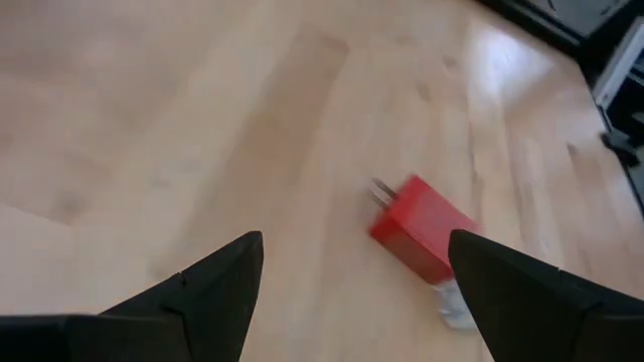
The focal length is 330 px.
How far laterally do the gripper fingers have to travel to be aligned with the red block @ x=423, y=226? 0.050m to the right.
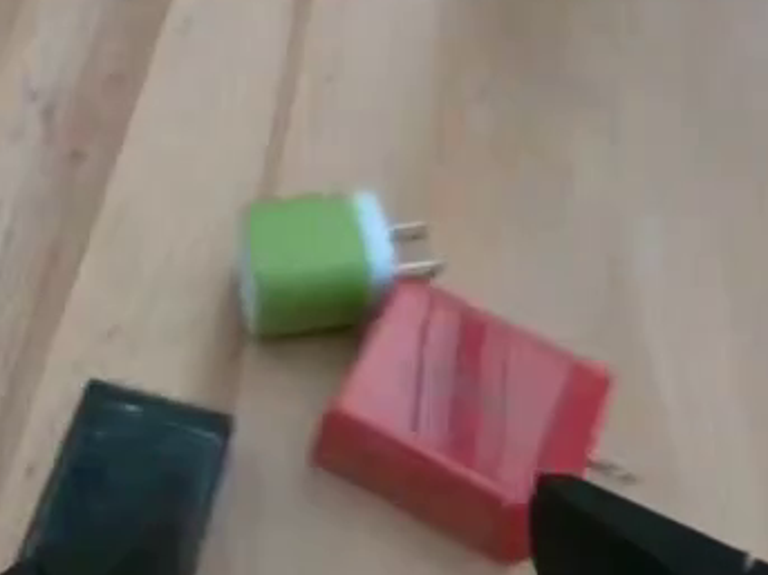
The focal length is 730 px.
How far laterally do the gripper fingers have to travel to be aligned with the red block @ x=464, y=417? 0.027m to the right.
